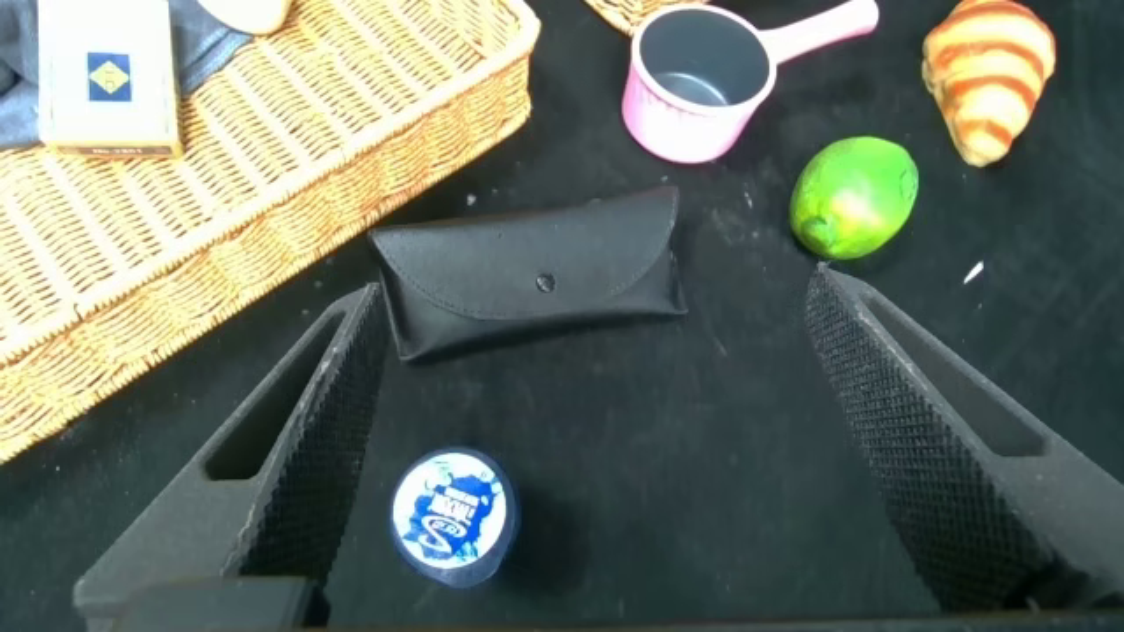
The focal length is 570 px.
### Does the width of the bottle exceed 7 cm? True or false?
false

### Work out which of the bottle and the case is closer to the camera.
I'd say the bottle.

